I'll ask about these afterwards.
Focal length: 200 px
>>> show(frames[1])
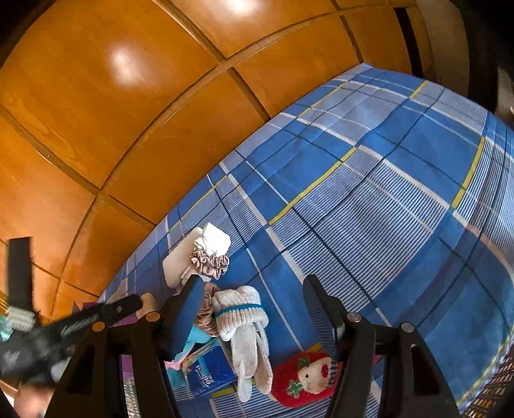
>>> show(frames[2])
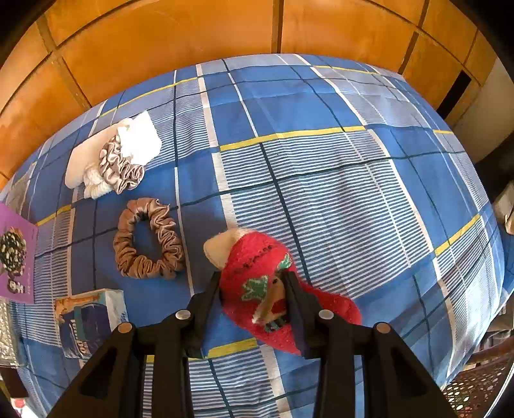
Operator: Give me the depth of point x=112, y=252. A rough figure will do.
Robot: 136 mm
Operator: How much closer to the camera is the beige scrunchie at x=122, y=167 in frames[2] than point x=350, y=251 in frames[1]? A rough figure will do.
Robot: 52 mm
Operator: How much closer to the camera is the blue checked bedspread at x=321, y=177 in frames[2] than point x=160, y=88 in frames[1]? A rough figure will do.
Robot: 124 mm
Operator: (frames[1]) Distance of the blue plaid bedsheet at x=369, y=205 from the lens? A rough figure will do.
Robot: 193 mm
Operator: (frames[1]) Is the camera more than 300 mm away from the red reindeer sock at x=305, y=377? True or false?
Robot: False
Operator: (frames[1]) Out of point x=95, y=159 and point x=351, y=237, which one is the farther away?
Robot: Point x=95, y=159
